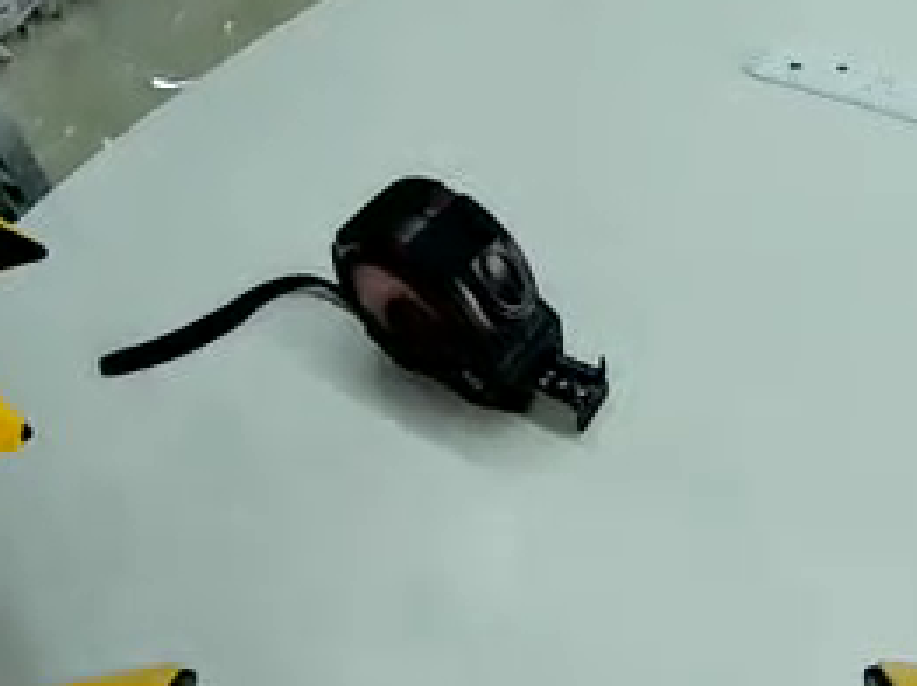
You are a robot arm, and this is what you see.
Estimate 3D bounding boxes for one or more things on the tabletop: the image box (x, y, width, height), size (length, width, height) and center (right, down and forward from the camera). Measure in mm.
1. black tape measure: [98, 178, 511, 252]; [219, 52, 84]; [-51, -9, 310] mm

